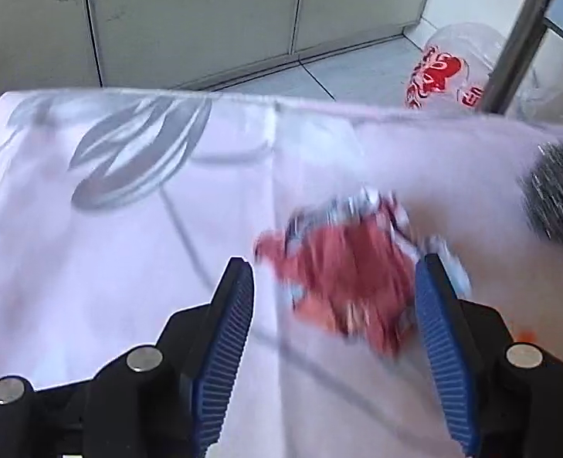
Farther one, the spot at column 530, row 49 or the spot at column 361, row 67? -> spot at column 361, row 67
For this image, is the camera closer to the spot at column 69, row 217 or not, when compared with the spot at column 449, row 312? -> No
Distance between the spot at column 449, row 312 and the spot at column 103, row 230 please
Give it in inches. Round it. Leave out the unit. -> 7
